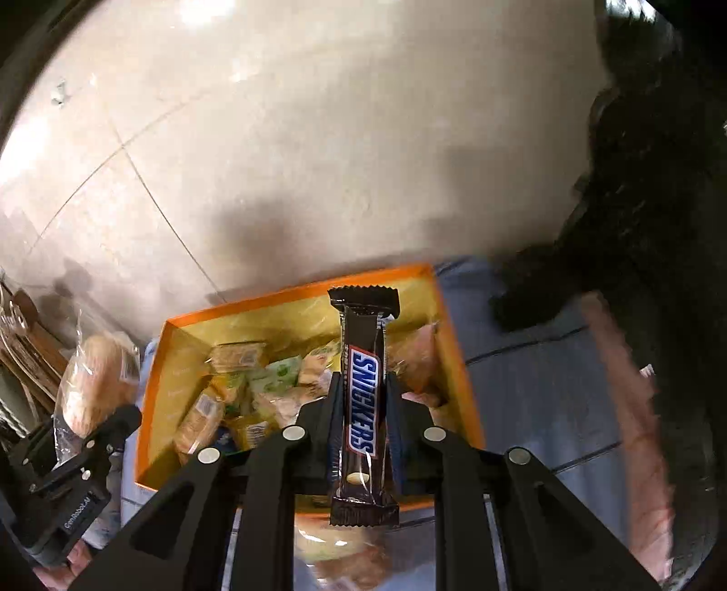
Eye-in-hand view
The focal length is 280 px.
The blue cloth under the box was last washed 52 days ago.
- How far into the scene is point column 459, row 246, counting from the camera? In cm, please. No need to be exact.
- approximately 38cm
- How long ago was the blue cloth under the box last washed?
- 52 days ago
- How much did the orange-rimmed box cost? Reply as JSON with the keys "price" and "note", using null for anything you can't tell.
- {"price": null, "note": "The price can't be told from the photo."}
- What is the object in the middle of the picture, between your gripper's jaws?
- a wrapped chocolate bar
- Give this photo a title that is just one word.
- Snacks
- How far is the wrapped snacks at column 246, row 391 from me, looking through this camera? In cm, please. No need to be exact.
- approximately 32cm
